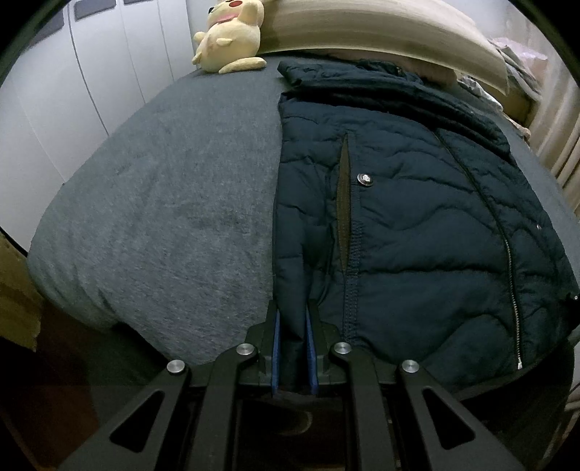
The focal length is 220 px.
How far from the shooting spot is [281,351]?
0.332ft

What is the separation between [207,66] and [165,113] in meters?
0.275

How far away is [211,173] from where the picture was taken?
0.197 meters

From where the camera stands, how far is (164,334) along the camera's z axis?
0.125m

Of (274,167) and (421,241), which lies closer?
(421,241)

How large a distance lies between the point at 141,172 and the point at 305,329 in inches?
9.57

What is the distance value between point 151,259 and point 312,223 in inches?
5.01

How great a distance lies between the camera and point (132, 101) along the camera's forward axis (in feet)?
2.942

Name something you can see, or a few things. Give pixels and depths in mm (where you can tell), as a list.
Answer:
- bed [163,203]: 182 mm
- long beige pillow [381,40]
- yellow plush toy [232,44]

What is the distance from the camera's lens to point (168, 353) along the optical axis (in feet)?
0.392

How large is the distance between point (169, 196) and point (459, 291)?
10.01 inches

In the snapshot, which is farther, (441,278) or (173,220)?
(173,220)

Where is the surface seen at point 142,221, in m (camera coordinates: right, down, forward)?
(-0.134, -0.025, 0.173)

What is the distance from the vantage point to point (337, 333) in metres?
0.086

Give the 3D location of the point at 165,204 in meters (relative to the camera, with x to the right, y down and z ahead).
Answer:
(-0.113, -0.040, 0.181)

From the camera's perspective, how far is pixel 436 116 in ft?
0.748

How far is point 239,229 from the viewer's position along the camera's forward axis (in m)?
0.166
